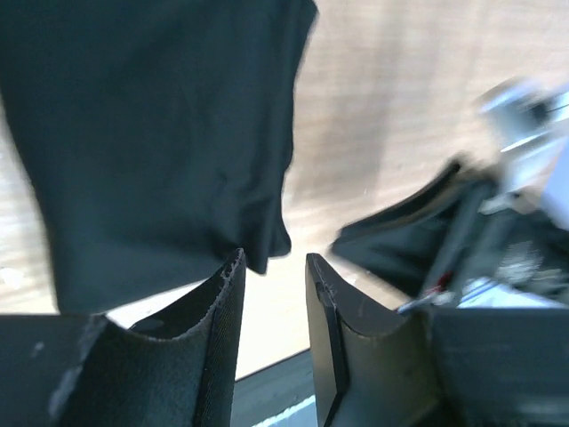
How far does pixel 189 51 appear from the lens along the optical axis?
0.224 meters

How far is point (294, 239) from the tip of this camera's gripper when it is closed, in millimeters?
214

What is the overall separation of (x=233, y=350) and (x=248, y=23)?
0.688ft

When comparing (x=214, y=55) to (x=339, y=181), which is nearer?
(x=214, y=55)

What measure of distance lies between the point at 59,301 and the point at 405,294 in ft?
0.802

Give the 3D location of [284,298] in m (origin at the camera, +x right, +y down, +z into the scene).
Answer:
(0.000, 0.094, 0.398)

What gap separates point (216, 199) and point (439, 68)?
263mm

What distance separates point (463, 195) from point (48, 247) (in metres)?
0.272

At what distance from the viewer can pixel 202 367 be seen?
63 mm

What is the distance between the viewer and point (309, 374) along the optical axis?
1.624 ft

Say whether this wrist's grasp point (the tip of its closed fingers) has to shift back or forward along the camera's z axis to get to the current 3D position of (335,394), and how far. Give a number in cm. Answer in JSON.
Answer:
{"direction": "back", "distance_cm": 7.7}

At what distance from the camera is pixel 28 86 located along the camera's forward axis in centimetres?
19.3

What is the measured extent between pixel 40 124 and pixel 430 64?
0.335m

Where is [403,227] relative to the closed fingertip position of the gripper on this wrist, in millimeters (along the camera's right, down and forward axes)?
(86, -10, 94)

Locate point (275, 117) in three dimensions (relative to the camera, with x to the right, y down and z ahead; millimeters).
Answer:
(-8, -74, 265)

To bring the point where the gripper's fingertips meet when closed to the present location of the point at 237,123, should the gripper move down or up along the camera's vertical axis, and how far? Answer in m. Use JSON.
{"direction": "up", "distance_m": 0.085}

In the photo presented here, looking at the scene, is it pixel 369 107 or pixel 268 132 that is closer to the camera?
pixel 268 132

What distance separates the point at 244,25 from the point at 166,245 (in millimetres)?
166

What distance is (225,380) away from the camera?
9.1cm

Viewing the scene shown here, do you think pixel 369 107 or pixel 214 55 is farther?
pixel 369 107

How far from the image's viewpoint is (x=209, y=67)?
23.1cm

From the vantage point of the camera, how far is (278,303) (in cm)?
39.7

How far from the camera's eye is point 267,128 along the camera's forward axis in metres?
0.265

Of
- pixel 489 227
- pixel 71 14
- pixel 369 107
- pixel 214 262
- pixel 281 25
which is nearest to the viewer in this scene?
pixel 71 14

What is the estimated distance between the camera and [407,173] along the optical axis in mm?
403

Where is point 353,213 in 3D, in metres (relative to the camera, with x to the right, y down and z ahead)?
(0.076, -0.002, 0.388)

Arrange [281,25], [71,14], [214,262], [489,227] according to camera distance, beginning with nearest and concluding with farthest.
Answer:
[71,14] → [489,227] → [281,25] → [214,262]
